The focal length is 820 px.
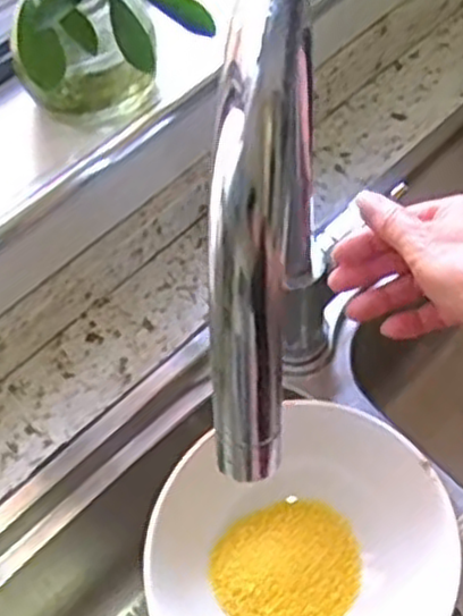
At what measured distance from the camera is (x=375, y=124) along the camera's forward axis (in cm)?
67.9

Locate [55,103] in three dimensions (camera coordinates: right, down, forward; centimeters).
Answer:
(-10.8, -12.8, 53.9)

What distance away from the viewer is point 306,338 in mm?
580

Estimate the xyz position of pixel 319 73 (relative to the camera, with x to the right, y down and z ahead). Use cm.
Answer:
(7.0, -18.2, 64.3)

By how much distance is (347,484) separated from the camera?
1.251ft

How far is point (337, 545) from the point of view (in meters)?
0.384

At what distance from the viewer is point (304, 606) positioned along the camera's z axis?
368 millimetres

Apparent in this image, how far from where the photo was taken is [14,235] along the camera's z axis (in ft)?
1.805

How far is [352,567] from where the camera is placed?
380 mm

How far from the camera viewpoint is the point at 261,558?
372mm

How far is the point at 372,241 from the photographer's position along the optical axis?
0.481m

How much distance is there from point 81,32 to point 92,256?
0.539ft

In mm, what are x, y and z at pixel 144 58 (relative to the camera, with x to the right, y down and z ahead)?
(-44, -132, 452)
